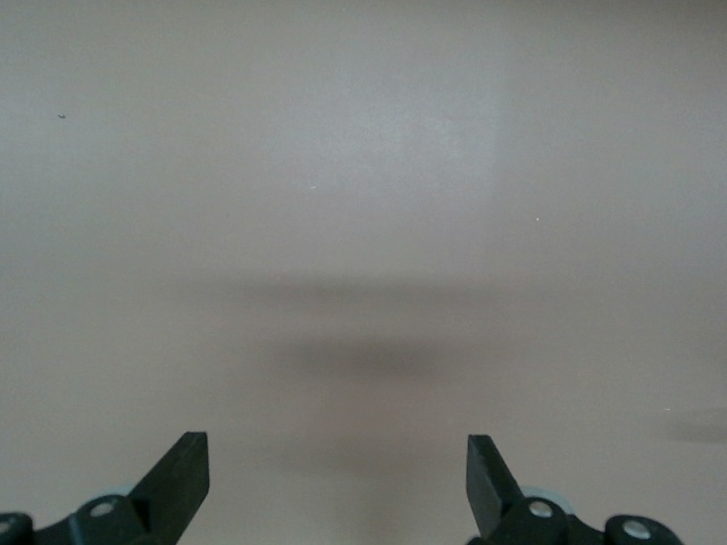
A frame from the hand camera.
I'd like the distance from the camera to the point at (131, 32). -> about 50.5 cm
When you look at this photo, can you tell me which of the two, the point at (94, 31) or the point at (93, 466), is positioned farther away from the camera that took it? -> the point at (93, 466)
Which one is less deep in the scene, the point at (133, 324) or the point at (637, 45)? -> the point at (637, 45)
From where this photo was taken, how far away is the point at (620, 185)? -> about 52.1 cm
